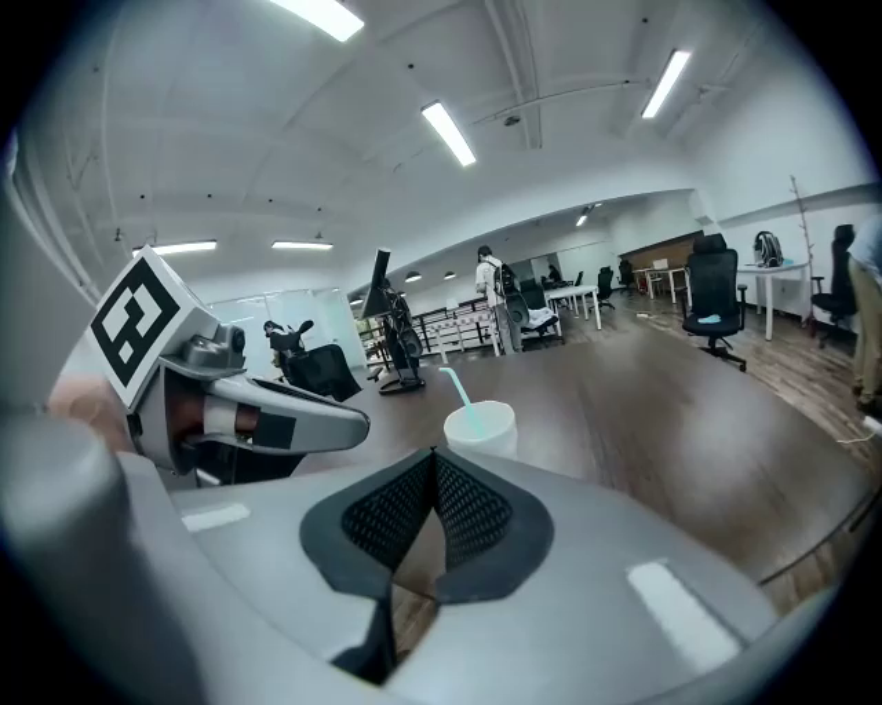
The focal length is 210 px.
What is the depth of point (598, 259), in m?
4.439
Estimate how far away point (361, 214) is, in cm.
400.6
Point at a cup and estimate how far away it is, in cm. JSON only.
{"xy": [483, 430], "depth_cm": 25.4}
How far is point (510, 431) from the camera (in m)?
0.243
